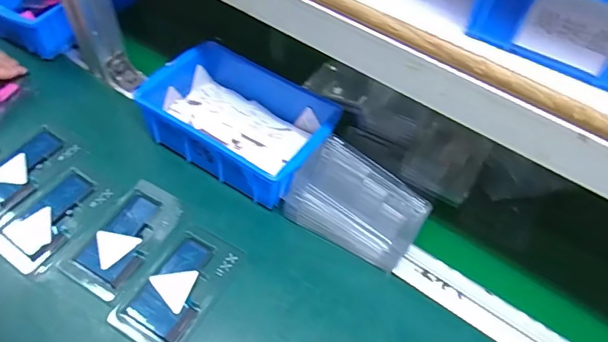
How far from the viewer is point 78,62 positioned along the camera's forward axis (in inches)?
25.05

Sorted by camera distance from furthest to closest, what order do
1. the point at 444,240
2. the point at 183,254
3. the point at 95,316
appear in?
the point at 444,240 > the point at 183,254 > the point at 95,316

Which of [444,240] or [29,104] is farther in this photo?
[444,240]

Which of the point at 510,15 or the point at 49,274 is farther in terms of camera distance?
the point at 49,274

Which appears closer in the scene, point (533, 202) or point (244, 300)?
point (244, 300)

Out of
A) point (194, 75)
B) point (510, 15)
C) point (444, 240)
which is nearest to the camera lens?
point (510, 15)

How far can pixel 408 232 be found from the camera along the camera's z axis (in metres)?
0.466

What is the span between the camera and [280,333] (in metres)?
0.418

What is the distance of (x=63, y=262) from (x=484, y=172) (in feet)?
1.478

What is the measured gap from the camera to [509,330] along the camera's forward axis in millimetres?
447

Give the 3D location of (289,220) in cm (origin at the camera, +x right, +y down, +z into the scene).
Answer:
(-1.7, 5.4, 49.8)

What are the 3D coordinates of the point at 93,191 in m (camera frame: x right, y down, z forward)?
(-0.229, 0.022, 0.494)

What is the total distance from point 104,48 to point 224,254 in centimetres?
31.2

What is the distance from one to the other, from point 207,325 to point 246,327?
0.116ft

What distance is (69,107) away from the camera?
0.611m

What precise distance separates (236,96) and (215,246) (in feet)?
0.676

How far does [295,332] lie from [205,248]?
12.6 centimetres

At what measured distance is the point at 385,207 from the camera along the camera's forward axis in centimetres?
47.3

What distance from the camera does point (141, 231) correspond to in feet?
1.562

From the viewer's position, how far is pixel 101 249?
1.485 ft

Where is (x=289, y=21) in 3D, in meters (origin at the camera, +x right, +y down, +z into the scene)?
(-0.015, -0.138, 0.445)

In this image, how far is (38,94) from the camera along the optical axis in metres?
0.588

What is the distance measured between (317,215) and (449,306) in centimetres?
15.7
